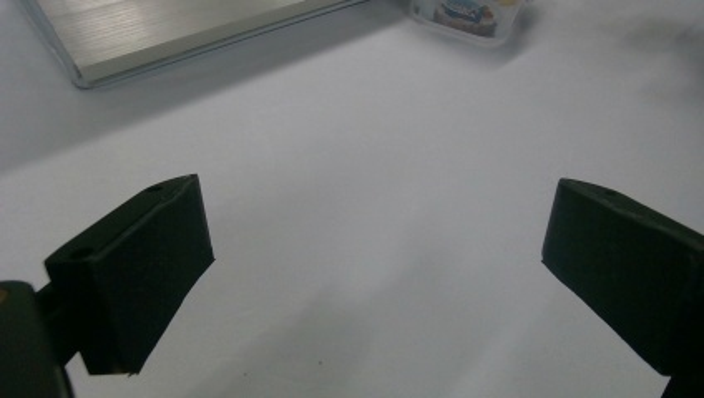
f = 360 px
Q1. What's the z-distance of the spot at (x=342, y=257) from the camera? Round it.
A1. The spot at (x=342, y=257) sits about 15 cm away.

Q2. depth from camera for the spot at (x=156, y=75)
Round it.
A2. It's about 22 cm away.

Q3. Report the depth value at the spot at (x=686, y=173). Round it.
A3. I'd say 20 cm.

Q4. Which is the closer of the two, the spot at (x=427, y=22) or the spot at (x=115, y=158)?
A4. The nearer one is the spot at (x=115, y=158).

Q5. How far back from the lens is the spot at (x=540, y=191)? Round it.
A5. That's 19 cm.

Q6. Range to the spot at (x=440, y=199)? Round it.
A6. I'd estimate 18 cm.

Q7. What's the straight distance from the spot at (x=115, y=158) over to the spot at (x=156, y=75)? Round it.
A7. About 7 cm.

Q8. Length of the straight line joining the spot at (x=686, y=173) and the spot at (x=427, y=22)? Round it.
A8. approx 20 cm

